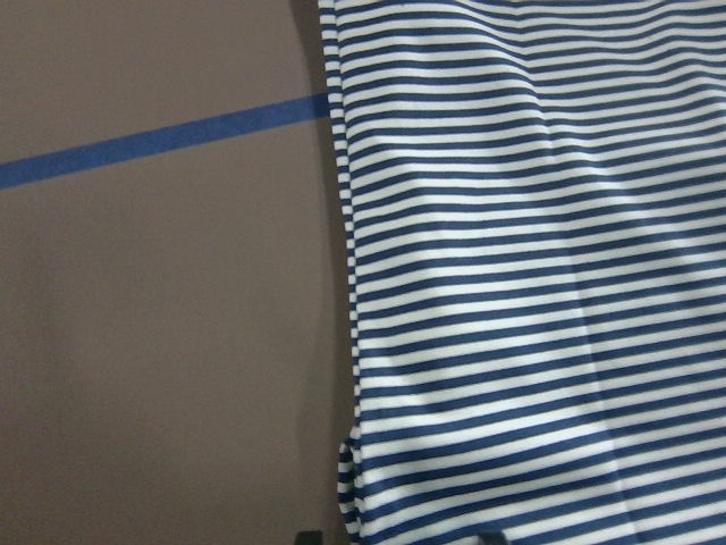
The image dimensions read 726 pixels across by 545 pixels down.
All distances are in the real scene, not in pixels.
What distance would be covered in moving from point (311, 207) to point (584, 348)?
107 millimetres

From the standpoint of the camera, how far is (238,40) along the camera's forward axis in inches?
8.18

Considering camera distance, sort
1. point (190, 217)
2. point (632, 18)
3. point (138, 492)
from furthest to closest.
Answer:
point (632, 18) → point (190, 217) → point (138, 492)

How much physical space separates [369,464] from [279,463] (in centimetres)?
3.0

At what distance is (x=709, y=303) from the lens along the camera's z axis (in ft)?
0.60

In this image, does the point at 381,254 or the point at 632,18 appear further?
the point at 632,18

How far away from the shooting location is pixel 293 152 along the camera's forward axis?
19.6cm

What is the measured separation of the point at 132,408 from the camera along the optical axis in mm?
171

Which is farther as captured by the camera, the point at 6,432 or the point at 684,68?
the point at 684,68

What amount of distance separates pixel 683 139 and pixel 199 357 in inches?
7.64

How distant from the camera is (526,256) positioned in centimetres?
18.7

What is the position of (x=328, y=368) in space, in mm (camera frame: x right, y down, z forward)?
(-12, 31, 176)

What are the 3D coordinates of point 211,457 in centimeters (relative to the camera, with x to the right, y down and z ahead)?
(-4.8, 5.8, 16.8)

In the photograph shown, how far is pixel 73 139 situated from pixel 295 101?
8.3 centimetres

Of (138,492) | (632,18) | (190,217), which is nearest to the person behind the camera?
(138,492)

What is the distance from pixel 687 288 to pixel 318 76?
15.6 cm

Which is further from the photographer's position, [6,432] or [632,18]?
[632,18]

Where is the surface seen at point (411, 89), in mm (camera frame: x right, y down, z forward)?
(18, -69, 196)

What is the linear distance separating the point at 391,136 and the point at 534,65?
68 mm

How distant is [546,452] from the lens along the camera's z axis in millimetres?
166

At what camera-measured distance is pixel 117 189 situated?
190 mm

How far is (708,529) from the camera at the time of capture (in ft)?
0.55

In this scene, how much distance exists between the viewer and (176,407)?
6.77 inches
